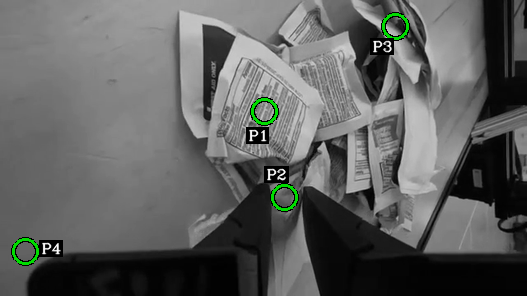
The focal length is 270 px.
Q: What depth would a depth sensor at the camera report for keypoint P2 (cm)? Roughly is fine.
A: 11
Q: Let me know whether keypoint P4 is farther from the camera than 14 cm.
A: no
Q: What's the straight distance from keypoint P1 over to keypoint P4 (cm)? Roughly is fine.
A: 8
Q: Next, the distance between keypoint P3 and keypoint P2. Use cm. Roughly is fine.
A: 11
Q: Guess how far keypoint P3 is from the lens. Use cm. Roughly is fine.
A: 14
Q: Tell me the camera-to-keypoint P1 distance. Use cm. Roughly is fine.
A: 10
